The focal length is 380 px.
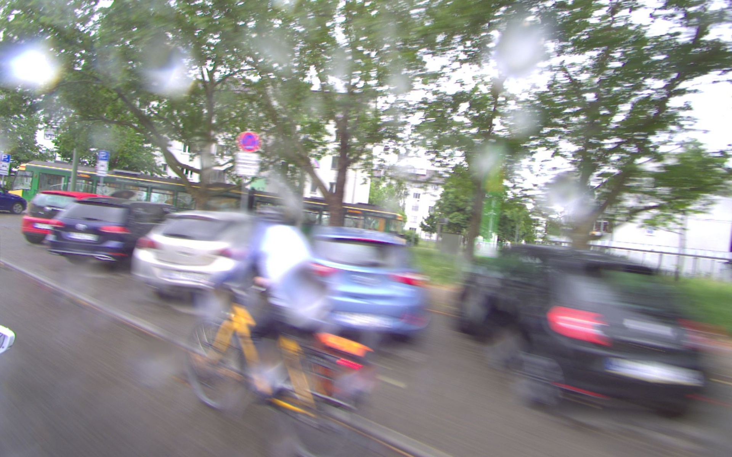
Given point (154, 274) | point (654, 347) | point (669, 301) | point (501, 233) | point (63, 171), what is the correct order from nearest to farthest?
point (654, 347), point (669, 301), point (154, 274), point (63, 171), point (501, 233)

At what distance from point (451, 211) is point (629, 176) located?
3276cm

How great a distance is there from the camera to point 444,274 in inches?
444

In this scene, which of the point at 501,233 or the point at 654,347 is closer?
the point at 654,347

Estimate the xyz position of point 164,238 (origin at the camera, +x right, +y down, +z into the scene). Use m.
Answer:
(-3.08, 0.01, 5.71)

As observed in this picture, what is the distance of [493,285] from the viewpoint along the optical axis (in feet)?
16.1

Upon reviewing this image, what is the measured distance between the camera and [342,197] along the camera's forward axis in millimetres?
17065

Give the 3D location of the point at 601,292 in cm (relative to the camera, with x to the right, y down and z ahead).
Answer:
(234, 52, 377)

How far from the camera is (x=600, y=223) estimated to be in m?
12.0

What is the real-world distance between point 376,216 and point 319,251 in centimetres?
2798

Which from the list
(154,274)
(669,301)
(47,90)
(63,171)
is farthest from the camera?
(63,171)

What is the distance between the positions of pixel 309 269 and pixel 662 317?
127 inches

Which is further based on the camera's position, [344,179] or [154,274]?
[344,179]

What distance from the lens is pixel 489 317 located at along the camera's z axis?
194 inches

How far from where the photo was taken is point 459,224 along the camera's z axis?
43006 millimetres

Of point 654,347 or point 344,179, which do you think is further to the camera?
point 344,179

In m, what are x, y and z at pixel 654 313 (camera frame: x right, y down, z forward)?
(2.57, 0.64, 3.37)

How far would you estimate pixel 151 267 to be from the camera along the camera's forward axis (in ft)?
18.1

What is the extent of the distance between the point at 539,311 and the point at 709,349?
4.90ft

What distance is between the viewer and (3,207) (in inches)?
712

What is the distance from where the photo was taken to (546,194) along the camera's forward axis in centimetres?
2187

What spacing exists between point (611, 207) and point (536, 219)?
388 inches

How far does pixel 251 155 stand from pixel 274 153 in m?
12.1
